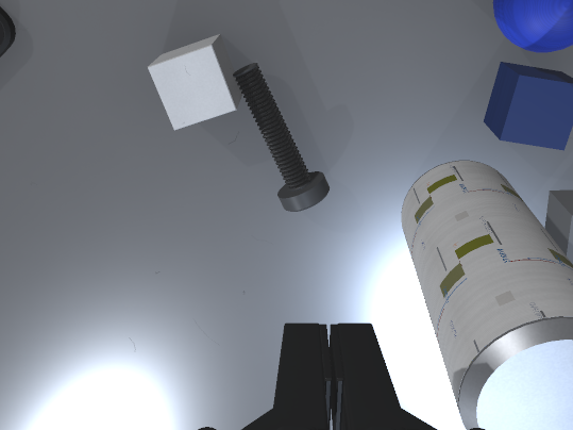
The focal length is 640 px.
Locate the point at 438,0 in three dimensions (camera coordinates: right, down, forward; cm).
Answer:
(6.3, -8.8, 26.2)

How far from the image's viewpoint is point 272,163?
294 millimetres

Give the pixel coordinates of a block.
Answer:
[533,105]

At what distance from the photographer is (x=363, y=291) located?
32.0 cm

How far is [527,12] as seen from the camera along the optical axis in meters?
0.229

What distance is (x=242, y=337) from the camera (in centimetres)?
33.4

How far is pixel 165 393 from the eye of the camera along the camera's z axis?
35.1cm

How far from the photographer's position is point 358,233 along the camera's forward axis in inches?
12.10

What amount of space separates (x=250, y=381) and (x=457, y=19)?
210mm

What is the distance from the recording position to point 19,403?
14.07 inches

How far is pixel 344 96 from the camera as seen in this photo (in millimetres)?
280

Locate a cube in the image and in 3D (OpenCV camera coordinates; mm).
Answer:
[196, 82], at (-36, -52, 252)

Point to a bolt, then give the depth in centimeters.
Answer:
[281, 144], 27.2 centimeters

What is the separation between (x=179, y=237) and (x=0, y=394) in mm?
144

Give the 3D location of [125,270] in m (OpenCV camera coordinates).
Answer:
(-0.080, 0.028, 0.320)

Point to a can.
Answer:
(518, 320)

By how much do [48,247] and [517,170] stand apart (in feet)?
0.746
